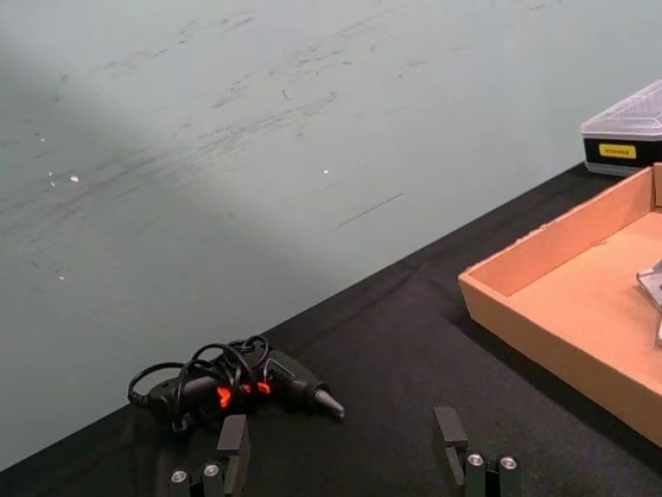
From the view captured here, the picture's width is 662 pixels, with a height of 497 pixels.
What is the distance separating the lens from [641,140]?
427 mm

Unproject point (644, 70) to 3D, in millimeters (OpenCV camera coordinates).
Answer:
(561, -318, 835)

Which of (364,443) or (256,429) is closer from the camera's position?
(364,443)

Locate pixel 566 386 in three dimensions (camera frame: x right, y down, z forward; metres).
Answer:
(0.139, 0.081, 0.278)

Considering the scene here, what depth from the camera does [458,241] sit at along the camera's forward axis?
0.464m

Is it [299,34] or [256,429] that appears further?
[299,34]

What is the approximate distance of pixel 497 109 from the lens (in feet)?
2.527

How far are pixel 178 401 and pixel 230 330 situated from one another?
0.417m

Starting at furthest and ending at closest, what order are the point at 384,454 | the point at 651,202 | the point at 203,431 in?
the point at 651,202, the point at 203,431, the point at 384,454

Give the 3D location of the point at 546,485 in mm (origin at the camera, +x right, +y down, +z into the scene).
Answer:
(106, 117, 232)

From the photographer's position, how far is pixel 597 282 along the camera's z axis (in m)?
0.342

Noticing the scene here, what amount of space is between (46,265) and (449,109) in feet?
2.087

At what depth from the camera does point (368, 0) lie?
0.653 m

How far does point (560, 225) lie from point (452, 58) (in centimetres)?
44.8

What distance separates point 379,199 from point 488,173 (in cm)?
20.5

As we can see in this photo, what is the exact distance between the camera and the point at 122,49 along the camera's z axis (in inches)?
22.73

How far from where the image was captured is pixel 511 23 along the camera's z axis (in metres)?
0.730

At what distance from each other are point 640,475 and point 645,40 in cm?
86.0

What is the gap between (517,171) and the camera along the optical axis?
82.2 cm

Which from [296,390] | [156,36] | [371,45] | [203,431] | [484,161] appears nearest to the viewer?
[296,390]

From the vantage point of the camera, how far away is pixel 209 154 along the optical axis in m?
0.650

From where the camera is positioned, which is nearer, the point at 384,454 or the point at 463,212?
the point at 384,454

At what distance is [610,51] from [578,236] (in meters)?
0.609
